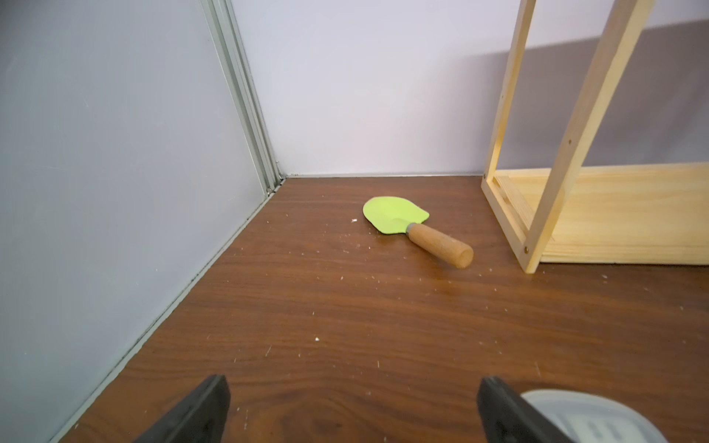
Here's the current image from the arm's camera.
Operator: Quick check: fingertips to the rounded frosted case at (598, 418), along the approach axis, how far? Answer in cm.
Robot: 2.3
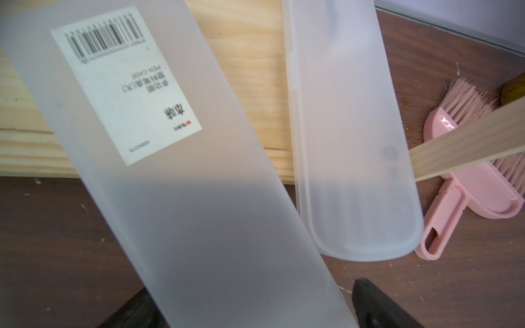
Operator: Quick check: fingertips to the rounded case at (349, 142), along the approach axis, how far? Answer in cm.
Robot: 5.1
